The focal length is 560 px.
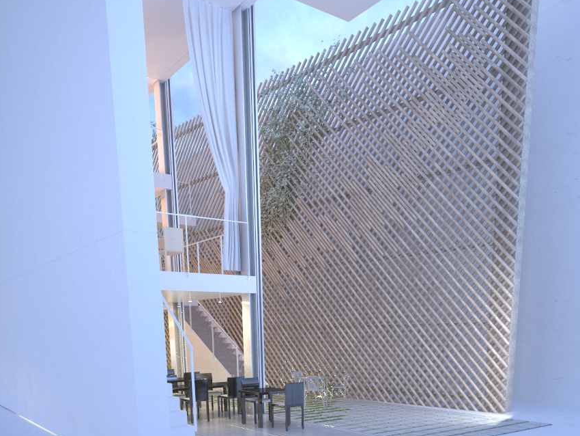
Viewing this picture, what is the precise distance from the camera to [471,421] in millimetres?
4943

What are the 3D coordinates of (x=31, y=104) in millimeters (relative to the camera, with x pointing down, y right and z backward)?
(-734, -1861, -4761)

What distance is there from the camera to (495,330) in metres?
5.68

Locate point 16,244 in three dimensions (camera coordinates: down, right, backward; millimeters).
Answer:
(244, -2466, -5456)

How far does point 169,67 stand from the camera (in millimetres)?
7473

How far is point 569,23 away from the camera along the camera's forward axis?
271 inches

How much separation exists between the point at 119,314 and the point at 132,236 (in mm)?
439

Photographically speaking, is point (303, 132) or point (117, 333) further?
point (303, 132)

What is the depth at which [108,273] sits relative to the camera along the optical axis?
135 inches

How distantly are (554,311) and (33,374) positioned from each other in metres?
5.45

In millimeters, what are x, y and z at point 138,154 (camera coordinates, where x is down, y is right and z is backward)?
(-301, -803, -3379)

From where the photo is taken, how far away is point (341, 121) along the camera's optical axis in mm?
7686

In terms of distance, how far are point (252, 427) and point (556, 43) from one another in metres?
5.09

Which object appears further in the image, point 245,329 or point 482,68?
point 482,68

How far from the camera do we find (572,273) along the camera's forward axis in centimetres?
622

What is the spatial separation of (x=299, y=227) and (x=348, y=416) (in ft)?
10.6

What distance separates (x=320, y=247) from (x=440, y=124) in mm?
1988

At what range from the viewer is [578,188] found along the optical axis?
639 cm

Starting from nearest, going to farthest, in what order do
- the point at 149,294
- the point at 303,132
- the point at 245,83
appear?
the point at 149,294 → the point at 245,83 → the point at 303,132

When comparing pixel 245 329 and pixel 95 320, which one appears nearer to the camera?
pixel 95 320

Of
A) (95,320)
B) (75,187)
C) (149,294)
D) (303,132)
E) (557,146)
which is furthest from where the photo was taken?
(303,132)

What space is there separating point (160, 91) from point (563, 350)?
5556mm

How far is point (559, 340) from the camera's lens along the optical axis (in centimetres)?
616
